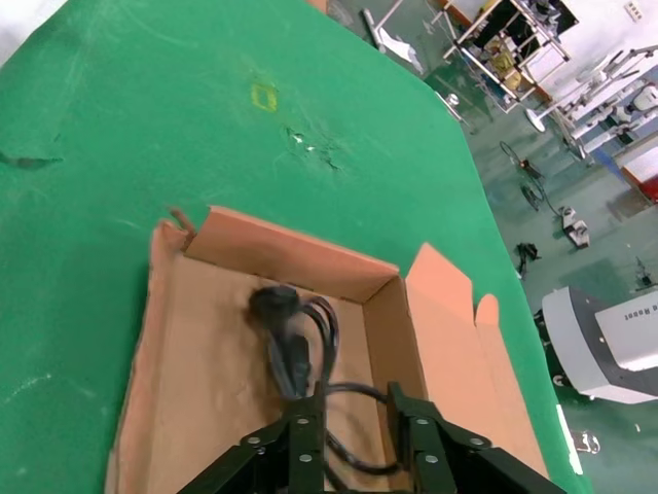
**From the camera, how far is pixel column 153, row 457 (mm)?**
222 mm

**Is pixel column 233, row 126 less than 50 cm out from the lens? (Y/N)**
Y

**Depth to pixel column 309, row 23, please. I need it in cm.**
61.9 cm

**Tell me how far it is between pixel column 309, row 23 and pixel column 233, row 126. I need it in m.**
0.322 m

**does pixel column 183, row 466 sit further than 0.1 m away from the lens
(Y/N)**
Y

